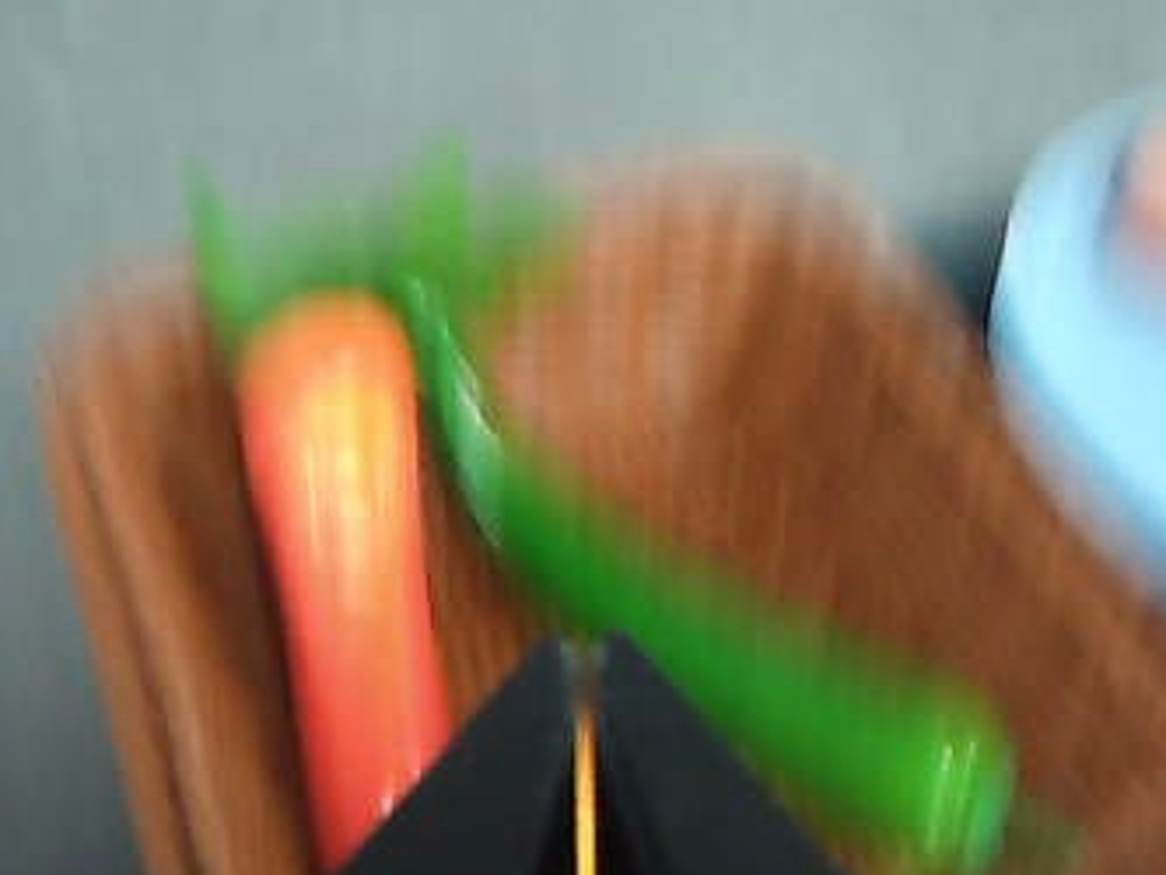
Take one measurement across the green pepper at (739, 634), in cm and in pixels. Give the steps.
Physical size ≈ 15.0 cm
Edge pixels: (427, 399), (1003, 833)
Size in the image = √((1003 − 427)² + (833 − 399)²) = 721 px
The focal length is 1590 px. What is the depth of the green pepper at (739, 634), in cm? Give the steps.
Distance from the camera = focal length × physical size ÷ size in the image = 1590 × 15.0 ÷ 721 = 33.1 cm
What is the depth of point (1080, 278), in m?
0.490
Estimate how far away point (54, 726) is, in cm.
35.1
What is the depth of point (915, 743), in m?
0.321
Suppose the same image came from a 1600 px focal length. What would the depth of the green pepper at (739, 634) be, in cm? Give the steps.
Distance from the camera = focal length × physical size ÷ size in the image = 1600 × 15.0 ÷ 721 = 33.3 cm
